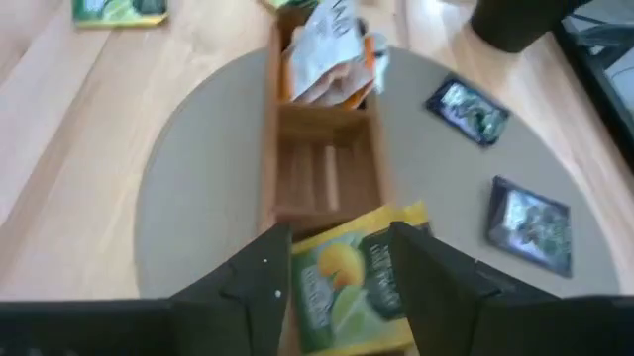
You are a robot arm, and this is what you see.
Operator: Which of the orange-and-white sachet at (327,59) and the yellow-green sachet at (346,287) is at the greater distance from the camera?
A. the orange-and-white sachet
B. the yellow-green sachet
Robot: A.
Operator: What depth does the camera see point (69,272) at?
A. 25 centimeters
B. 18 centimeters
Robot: B.
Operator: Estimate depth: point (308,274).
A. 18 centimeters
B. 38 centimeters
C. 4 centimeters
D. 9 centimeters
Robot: A.
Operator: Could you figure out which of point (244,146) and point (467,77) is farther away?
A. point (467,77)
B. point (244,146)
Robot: A.
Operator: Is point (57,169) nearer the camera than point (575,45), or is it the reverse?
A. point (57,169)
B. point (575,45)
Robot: A.
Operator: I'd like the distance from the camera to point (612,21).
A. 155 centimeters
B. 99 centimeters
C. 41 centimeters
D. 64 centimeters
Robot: C.
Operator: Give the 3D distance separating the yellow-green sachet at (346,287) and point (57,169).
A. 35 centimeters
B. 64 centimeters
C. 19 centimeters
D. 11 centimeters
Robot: C.
